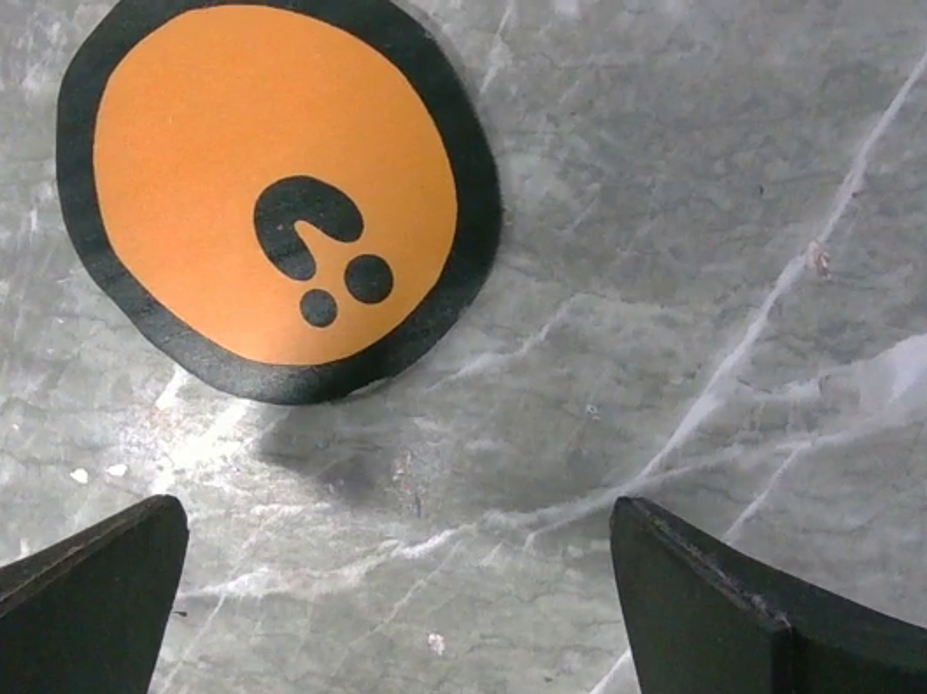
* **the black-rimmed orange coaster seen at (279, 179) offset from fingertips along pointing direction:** 0.05 meters
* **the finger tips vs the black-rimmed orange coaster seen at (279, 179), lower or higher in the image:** lower
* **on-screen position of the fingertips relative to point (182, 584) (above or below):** above
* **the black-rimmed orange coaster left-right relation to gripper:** left
